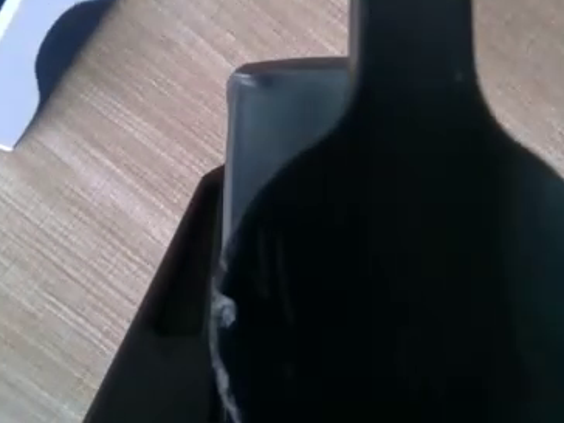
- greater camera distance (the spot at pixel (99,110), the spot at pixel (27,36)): the spot at pixel (99,110)
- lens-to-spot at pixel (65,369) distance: 23 cm
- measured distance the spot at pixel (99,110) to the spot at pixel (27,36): 6 cm
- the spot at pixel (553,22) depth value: 22 cm
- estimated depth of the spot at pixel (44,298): 23 cm
